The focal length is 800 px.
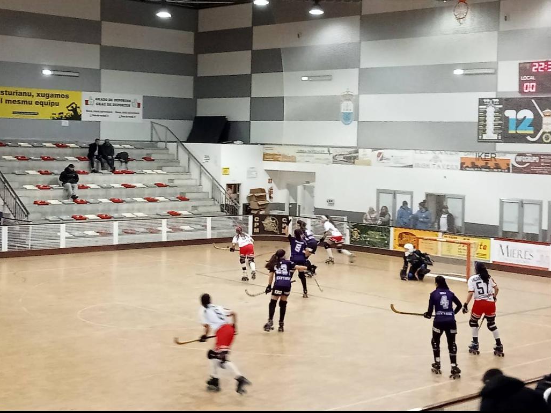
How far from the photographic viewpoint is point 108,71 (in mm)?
35598

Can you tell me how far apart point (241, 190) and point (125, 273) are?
38.0 feet

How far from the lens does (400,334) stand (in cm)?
1569

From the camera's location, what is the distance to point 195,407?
35.7 feet

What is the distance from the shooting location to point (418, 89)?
29.0 meters

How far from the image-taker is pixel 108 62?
35566 mm

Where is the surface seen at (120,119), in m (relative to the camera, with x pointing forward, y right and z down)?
(36.16, -7.01, -3.95)

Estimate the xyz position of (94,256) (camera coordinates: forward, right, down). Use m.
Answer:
(26.76, -6.08, 1.67)

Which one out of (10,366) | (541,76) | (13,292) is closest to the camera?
(10,366)

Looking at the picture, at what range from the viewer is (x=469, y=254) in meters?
23.3

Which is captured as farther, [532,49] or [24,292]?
[532,49]

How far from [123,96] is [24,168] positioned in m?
6.47

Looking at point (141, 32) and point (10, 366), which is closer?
point (10, 366)

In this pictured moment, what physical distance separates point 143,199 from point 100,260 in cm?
711

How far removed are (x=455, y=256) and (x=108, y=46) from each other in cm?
1875

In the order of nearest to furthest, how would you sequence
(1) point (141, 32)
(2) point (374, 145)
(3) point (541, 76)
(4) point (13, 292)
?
1. (4) point (13, 292)
2. (3) point (541, 76)
3. (2) point (374, 145)
4. (1) point (141, 32)

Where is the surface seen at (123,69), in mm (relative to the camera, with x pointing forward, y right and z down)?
(36037, -6884, -6194)

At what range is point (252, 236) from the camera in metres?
32.3

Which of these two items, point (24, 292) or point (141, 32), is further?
point (141, 32)

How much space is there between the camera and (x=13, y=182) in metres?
30.5

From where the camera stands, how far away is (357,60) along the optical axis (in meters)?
30.9

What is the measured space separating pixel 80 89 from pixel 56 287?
1619cm

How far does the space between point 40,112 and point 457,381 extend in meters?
25.8
